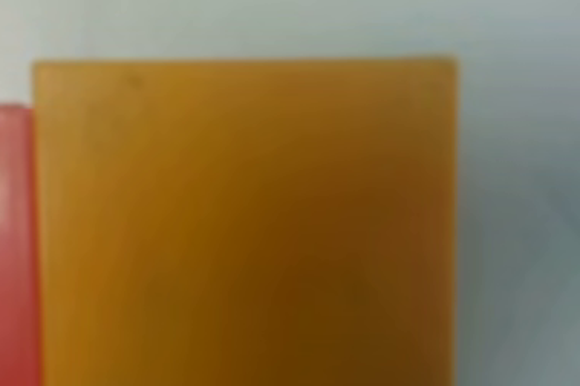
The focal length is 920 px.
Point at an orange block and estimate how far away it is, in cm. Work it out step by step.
Pixel: (247, 219)
Edges: (42, 276), (454, 271)
Apparent size = √((454 - 42)² + (276 - 271)²) = 412 px
Actual size ≈ 4.3 cm
Depth = focal length × actual size / apparent size = 920 × 4.3 / 412 = 9.6 cm
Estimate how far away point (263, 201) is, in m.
0.094
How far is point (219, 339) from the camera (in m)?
0.095
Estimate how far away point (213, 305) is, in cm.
9.4
